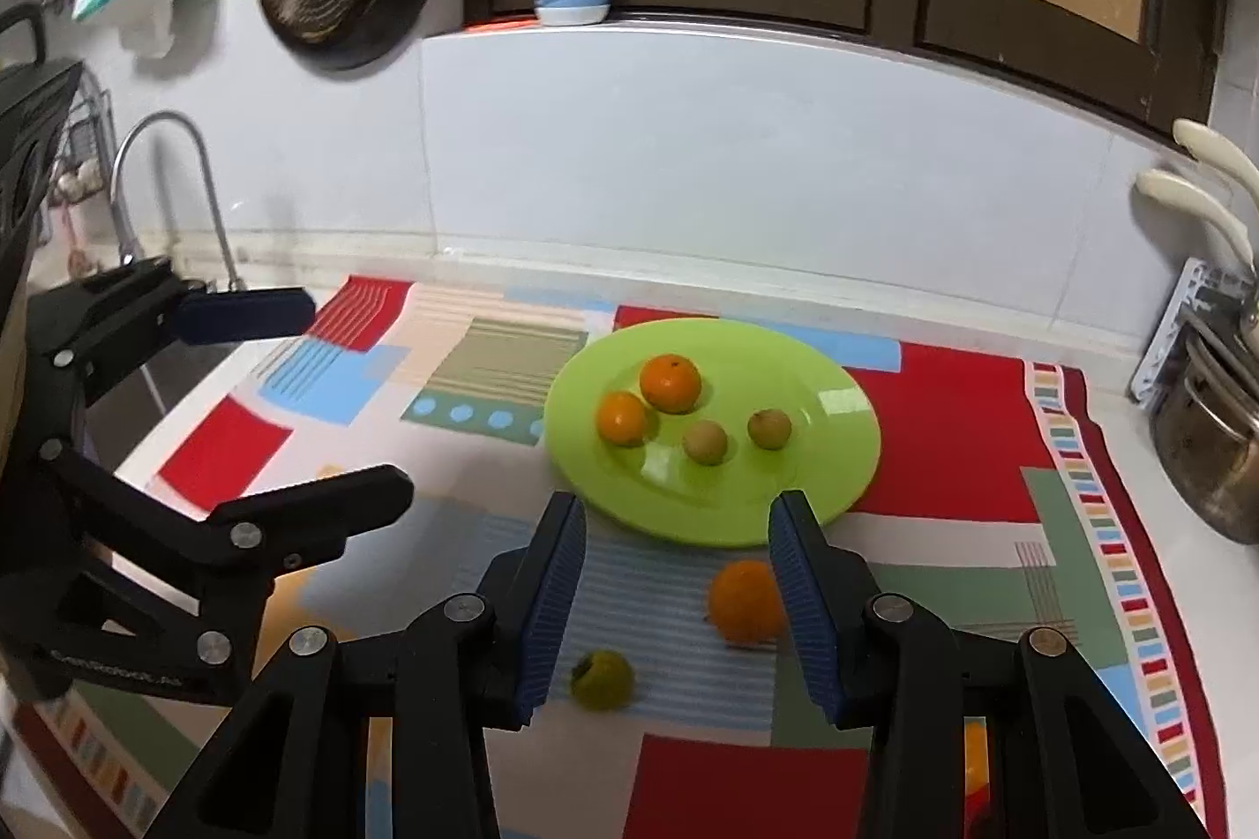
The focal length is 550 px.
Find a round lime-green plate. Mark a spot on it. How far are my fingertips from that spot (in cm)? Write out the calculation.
Where the fingertips would meet: pixel (681, 509), depth: about 12.9 cm
Round lime-green plate: pixel (833, 468), depth: about 31.6 cm
Forward = object depth - fingertip depth = 31.6 - 12.9 = 18.7 cm
Right of the fingertips: about 9.3 cm
Down from the fingertips: about 2.9 cm
Distance = sqrt(forward^2 + right^2 + down^2) = sqrt(18.7^2 + 9.3^2 + 2.9^2) = 21.1 cm
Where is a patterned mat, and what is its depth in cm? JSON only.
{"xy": [723, 794], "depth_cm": 17.1}
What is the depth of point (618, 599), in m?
0.251
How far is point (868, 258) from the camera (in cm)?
41.8
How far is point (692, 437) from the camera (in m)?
0.321
